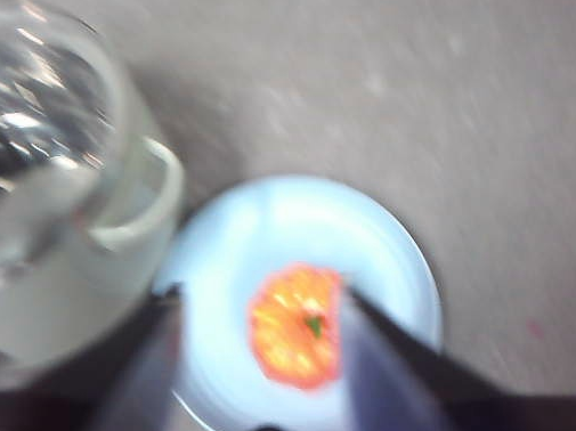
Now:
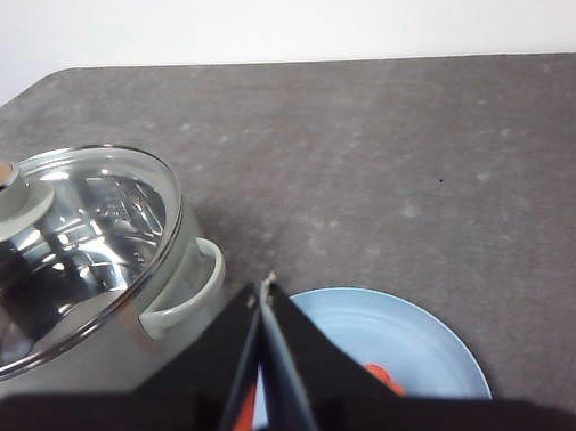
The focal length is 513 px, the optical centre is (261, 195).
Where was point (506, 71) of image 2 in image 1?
out of view
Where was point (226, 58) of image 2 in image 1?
out of view
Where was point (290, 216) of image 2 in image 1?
[248, 84]
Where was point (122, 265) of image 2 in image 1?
[65, 143]
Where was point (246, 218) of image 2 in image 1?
[200, 83]
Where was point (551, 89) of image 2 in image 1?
out of view
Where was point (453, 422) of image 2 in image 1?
on the gripper
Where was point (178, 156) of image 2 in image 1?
out of view
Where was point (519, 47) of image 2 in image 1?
out of view
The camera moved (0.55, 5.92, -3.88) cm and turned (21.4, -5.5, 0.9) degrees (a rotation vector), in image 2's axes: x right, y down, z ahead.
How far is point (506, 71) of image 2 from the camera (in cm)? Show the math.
Same point in image 1: out of view, so can't triangulate
Estimated depth ~ 66.8 cm
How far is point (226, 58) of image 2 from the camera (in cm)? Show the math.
Same point in image 1: out of view, so can't triangulate
Estimated depth ~ 88.4 cm
